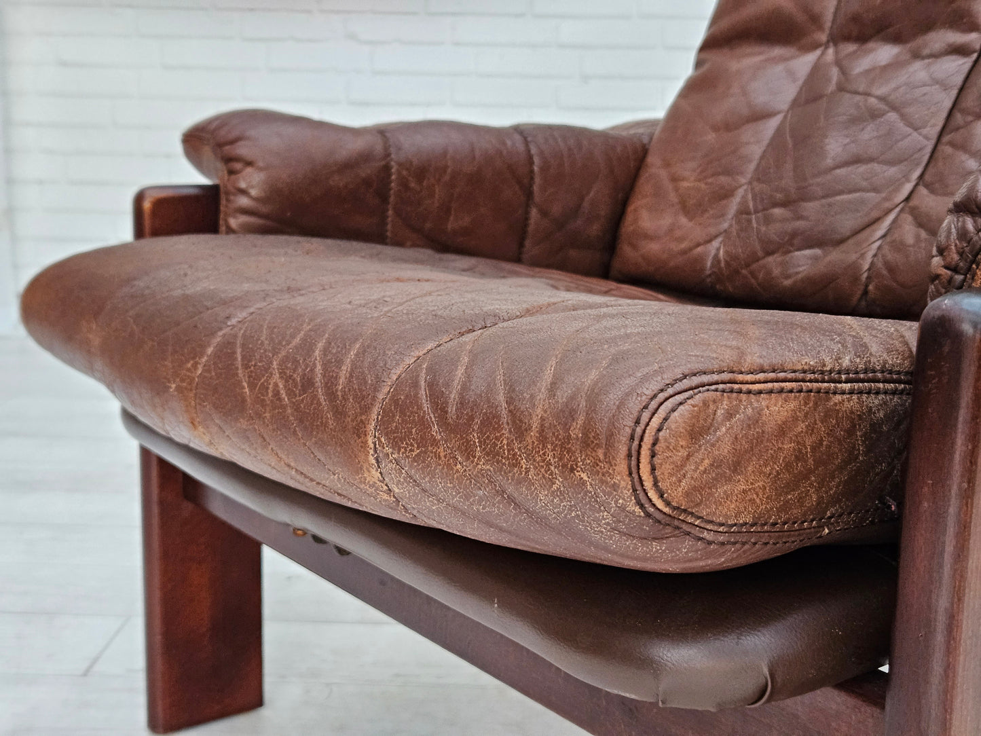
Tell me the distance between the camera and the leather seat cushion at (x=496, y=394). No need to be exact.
The leather seat cushion at (x=496, y=394) lies at roughly 0.91 m from the camera.
